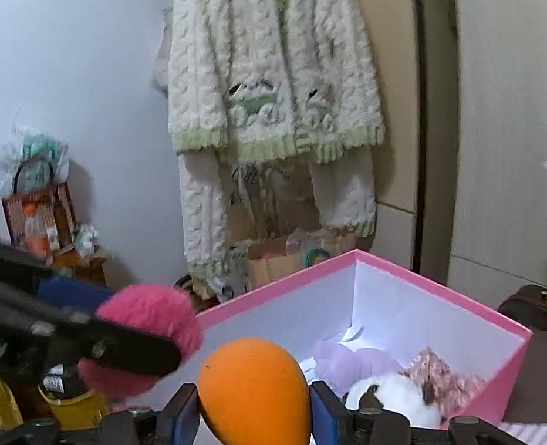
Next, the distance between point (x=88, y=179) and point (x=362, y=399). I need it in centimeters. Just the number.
136.9
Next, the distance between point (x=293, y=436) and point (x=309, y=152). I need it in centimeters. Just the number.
101.7
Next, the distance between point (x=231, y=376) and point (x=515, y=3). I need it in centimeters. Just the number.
96.5
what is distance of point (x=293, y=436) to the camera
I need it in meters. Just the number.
0.122
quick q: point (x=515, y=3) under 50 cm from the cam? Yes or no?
No
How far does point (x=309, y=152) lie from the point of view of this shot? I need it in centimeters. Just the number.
110.6
